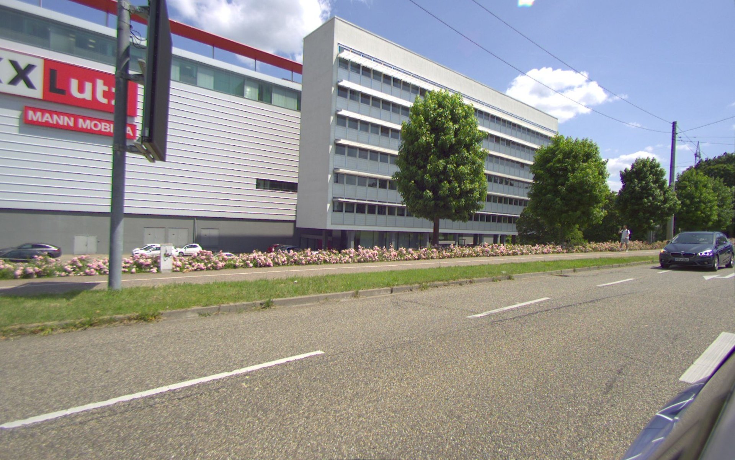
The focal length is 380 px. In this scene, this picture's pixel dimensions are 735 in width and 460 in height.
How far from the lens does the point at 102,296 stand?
6.76 m

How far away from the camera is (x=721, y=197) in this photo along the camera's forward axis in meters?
45.8

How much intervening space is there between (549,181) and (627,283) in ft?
54.1

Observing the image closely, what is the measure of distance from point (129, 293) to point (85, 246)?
154ft

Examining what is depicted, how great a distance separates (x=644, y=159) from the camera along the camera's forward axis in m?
32.3

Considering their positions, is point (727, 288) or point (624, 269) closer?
point (727, 288)

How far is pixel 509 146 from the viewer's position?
7001 centimetres

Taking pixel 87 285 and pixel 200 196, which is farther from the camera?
pixel 200 196

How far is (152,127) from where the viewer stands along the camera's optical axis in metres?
6.58

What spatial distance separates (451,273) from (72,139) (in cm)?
4964

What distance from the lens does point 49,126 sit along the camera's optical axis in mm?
42063

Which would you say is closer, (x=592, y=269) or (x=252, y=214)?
(x=592, y=269)

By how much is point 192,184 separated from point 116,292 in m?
48.8

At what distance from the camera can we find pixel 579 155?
24886 millimetres

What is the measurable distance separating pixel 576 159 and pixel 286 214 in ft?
146

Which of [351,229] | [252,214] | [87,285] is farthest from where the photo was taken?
[252,214]

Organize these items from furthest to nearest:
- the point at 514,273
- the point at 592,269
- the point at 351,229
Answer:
the point at 351,229 > the point at 592,269 > the point at 514,273

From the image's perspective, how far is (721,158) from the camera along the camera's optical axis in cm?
6891

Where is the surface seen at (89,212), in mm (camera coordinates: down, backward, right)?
(-1538, -45013, -32353)

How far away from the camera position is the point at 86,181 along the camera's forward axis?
44.6 m

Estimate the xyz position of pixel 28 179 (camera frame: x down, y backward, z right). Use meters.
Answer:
(-4.81, -41.43, -36.37)

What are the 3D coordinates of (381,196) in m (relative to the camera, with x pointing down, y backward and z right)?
(-3.80, -50.94, 2.56)

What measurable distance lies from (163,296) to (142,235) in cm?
4789
